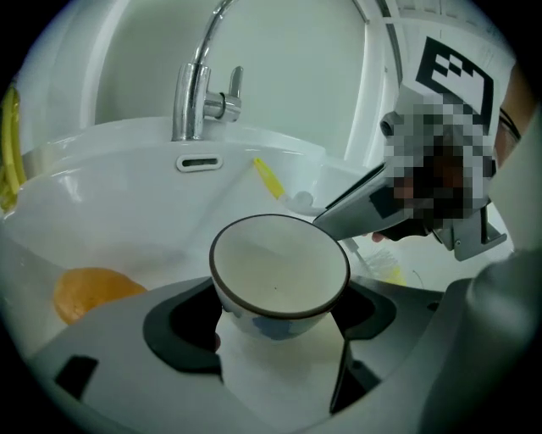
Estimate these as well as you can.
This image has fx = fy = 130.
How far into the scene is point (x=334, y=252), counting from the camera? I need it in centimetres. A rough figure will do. Roughly 9 cm
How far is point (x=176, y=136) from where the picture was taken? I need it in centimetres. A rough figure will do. Roughly 13 cm
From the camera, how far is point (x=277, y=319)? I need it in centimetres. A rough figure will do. Roughly 6 cm
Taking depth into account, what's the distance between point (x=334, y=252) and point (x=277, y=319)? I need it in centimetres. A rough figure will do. Roughly 6 cm
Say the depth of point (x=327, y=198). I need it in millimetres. Roughly 302 mm
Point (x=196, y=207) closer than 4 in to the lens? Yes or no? No
